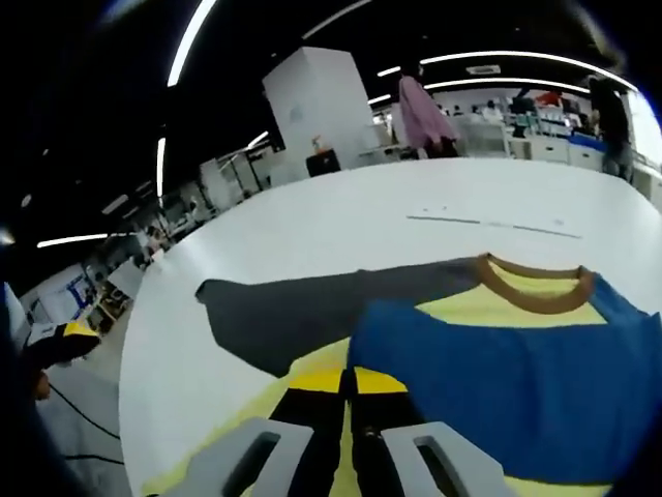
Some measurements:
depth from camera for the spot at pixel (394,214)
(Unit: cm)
37.3 cm
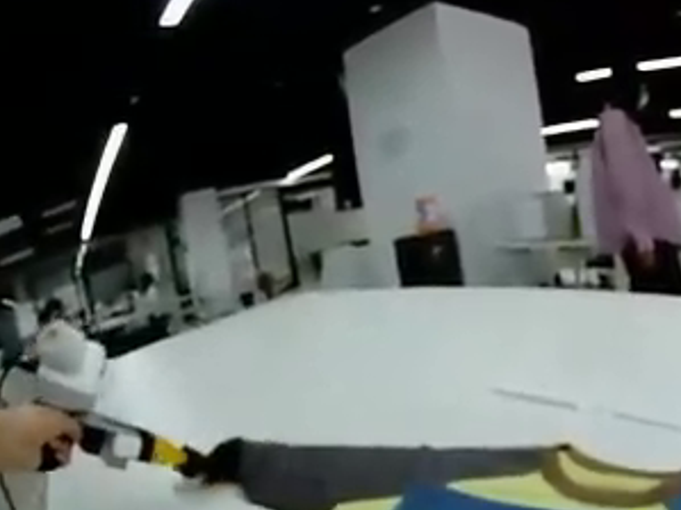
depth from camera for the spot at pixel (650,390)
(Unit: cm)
45.3 cm
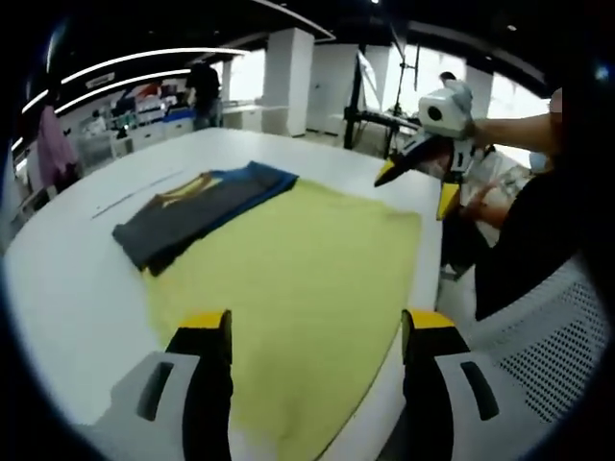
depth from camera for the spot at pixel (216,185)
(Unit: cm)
34.8 cm
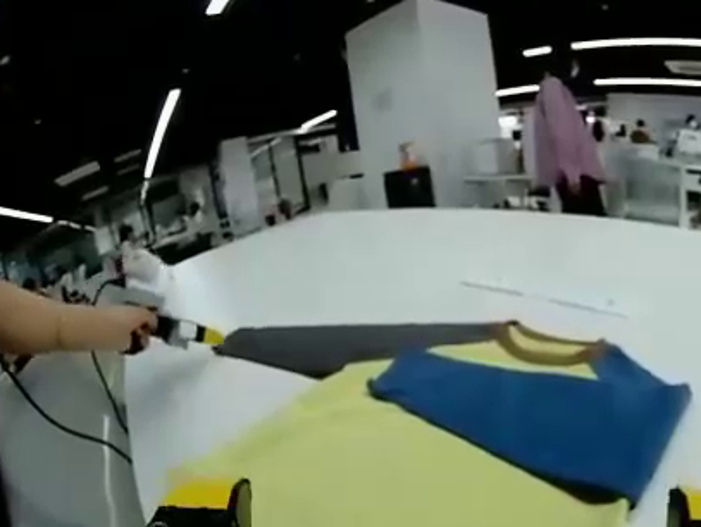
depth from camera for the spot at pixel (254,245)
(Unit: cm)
155.8 cm
